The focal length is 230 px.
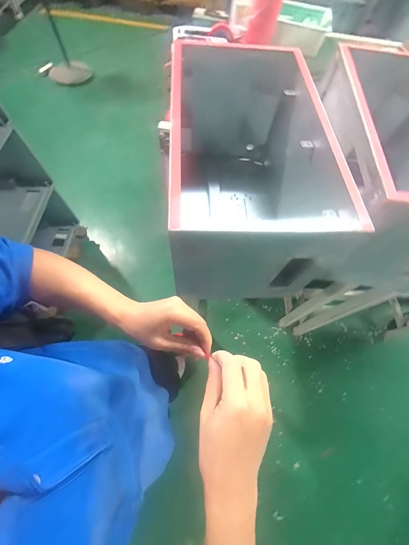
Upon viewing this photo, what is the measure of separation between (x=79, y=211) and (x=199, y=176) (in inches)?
44.30

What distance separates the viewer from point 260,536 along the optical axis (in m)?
0.954

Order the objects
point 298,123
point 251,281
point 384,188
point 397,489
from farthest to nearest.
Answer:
1. point 397,489
2. point 298,123
3. point 251,281
4. point 384,188

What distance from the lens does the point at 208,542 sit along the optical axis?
0.187m

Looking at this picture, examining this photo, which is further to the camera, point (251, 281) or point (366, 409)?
point (366, 409)

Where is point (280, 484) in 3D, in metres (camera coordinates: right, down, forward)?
(0.329, 0.911, 1.017)

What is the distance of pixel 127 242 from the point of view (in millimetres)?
1610

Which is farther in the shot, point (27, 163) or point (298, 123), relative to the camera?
point (27, 163)

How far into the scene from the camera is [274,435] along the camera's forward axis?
43.70 inches

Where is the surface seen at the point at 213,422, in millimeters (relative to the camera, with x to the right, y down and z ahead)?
(8, 129, 203)

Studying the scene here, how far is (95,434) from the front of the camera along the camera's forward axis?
9.02 inches

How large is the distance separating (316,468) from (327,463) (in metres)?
0.055

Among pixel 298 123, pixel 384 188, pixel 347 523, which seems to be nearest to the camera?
pixel 384 188

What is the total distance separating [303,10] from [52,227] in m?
1.761

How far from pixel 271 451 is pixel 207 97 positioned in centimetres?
141.2

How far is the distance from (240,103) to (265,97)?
0.070m

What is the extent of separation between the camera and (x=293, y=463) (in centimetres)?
104.8

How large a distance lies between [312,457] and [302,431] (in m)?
0.100

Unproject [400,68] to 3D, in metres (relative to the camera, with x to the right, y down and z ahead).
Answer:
(0.577, -0.599, 0.674)

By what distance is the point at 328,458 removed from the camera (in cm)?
104.7

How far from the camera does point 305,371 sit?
4.063ft

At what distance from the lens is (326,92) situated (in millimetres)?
644

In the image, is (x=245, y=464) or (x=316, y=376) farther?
(x=316, y=376)
